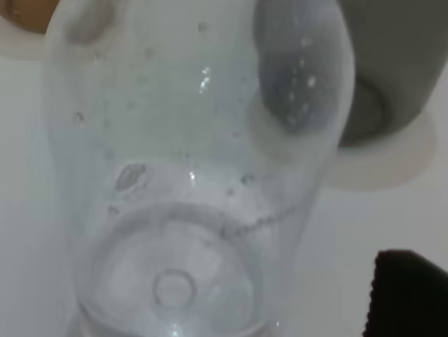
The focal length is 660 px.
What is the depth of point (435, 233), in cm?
23.1
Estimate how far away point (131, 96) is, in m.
0.282
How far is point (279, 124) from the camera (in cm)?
27.0
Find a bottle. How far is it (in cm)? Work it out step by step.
Pixel: (163, 175)
Edge pixels: (45, 112), (347, 112)
Apparent size = 347 - 45 = 302 px
Physical size ≈ 12.2 cm
Depth = focal length × physical size / apparent size = 660 × 12.2 / 302 = 26.7 cm
